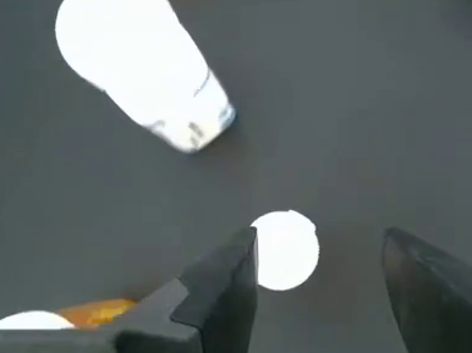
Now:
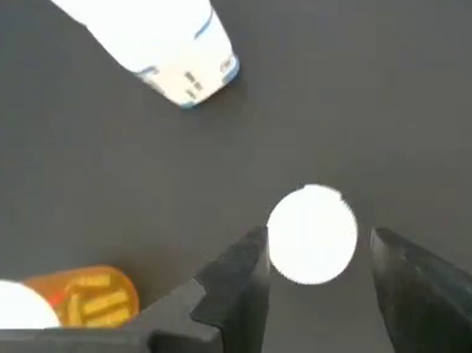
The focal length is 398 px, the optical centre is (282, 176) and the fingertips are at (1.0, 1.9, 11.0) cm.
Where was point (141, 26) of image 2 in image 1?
[150, 89]
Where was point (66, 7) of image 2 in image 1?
[91, 79]
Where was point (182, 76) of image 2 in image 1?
[187, 127]
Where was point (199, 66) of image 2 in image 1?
[199, 117]
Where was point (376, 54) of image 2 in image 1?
[356, 96]
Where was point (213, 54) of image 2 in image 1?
[211, 106]
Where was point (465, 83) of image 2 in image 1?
[437, 116]
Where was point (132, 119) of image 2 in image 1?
[142, 165]
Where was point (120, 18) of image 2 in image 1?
[133, 84]
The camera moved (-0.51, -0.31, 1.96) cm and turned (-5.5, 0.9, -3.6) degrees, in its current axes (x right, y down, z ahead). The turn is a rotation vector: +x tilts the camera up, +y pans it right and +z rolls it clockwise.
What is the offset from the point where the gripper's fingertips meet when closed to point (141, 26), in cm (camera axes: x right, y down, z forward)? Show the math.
Match in image 1: (150, 89)
Lens distortion: small
Without the rotation = (150, 89) rotated by (5.5, -0.9, 3.6) degrees = (146, 39)
Disparity in y = 39 − 26 = 13 px
Pixels from centre = 39 − 176 = -137 px
Depth = (focal length × move down − pixels from centre × move ahead) ÷ disparity = (398 × (-0.31) − (-137) × 1.96) ÷ 13 = (-123.38 − (-268.52)) ÷ 13 = 145.14 ÷ 13 = 11.2 cm
Right of the camera = (x − centre x) × depth ÷ focal length = (141 − 282) × 11.2 ÷ 398 = -4.0 cm
Down from the camera = (y − centre y) × depth ÷ focal length = (26 − 176) × 11.2 ÷ 398 = -4.2 cm
Offset = (right, down, depth) − fingertips = (-4.0, -4.2, 11.2) − (1.0, 1.9, 11.0) = (-5.0, -6.1, 0.2) cm
Would closing now pinch that exact spot? no
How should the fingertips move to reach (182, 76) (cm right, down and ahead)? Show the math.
Match in image 1: (187, 127)
Lens distortion: small
Without the rotation = (187, 127) rotated by (5.5, -0.9, 3.6) degrees = (183, 81)
Disparity in y = 81 − 76 = 5 px, too small to triangulate
Estimated depth ≈ 15.1 cm
Right of the camera = (x − centre x) × depth ÷ focal length = (182 − 282) × 15.1 ÷ 398 = -3.8 cm
Down from the camera = (y − centre y) × depth ÷ focal length = (76 − 176) × 15.1 ÷ 398 = -3.8 cm
Offset = (right, down, depth) − fingertips = (-3.8, -3.8, 15.1) − (1.0, 1.9, 11.0) = (-4.8, -5.7, 4.1) cm
Would closing now pinch that exact spot? no
